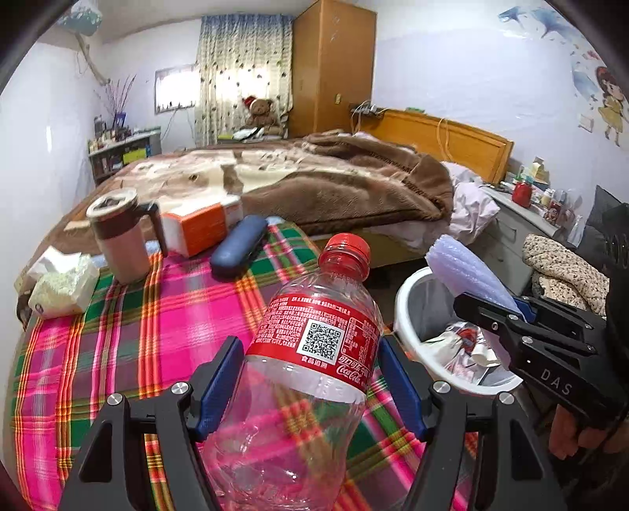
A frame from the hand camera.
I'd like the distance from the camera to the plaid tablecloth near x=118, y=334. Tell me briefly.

Around 23.5 cm.

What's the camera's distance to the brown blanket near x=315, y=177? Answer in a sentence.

The camera is 77.5 cm from the brown blanket near x=315, y=177.

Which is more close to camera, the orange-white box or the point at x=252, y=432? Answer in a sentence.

The point at x=252, y=432 is closer to the camera.

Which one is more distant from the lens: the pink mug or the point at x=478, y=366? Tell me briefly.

The point at x=478, y=366.

